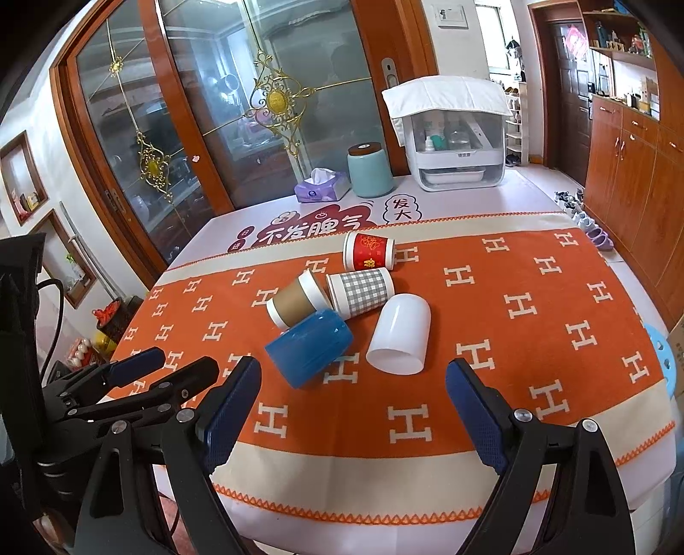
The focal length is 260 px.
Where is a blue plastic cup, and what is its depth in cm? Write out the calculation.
Pixel: (321, 338)
Opposite edges: (278, 369), (344, 322)
Span in the image = sqrt((344 - 278)^2 + (369 - 322)^2) = 81 px
True span ≈ 10.4 cm
Depth = focal length * true span / span in the image = 260 * 10.4 / 81 = 33.4 cm
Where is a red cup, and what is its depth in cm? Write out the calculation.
Pixel: (364, 251)
Opposite edges: (343, 251), (395, 251)
Span in the image = 395 - 343 = 52 px
True span ≈ 8.6 cm
Depth = focal length * true span / span in the image = 260 * 8.6 / 52 = 43.0 cm
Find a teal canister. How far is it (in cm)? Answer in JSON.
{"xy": [371, 178], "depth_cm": 65.1}
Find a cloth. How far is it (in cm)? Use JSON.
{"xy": [521, 293], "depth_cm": 35.4}
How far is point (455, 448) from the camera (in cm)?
23.5
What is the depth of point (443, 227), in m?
0.520
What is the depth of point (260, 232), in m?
0.707
